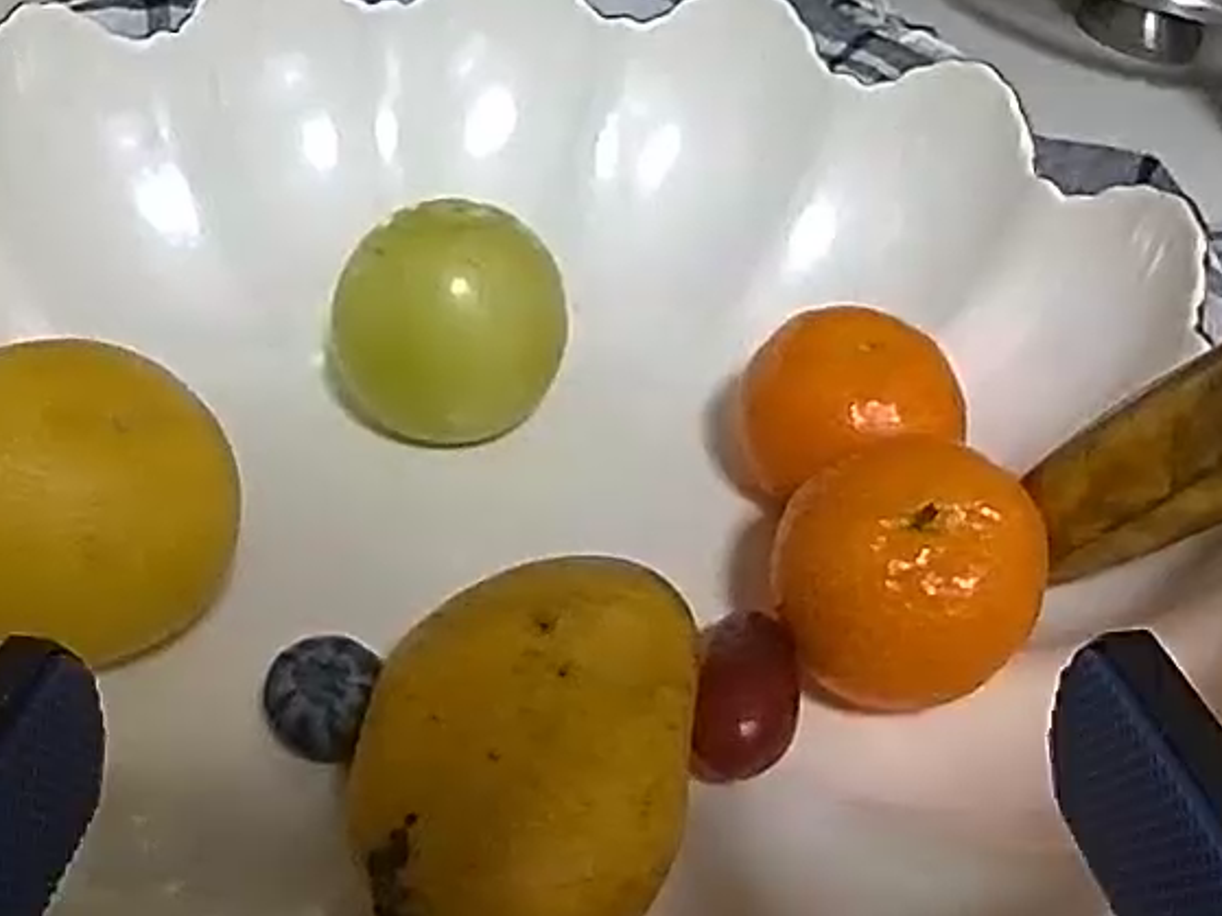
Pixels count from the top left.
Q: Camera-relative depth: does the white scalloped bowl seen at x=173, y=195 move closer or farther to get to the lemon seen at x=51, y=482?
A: closer
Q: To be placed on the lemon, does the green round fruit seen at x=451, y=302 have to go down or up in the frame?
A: down
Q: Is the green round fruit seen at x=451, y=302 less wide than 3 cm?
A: no
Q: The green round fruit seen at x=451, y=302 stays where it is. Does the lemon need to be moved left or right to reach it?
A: right
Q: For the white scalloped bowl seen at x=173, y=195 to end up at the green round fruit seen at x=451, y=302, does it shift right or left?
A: right
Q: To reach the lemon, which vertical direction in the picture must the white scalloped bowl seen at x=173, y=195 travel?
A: down
